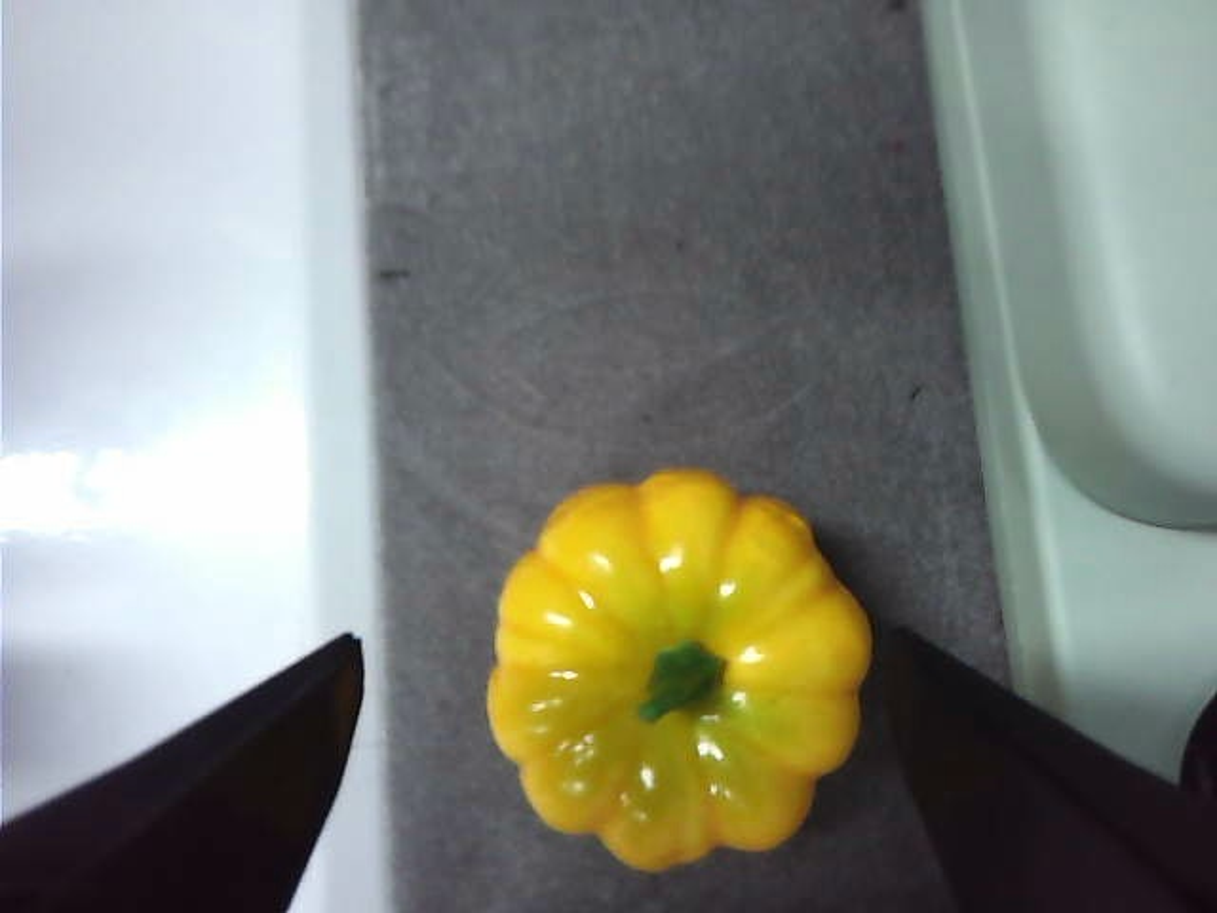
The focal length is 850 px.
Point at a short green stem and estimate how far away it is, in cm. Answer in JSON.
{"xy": [687, 674], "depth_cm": 16.1}
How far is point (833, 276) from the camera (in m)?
0.228
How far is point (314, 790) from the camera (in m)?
0.106
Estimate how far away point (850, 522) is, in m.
0.218
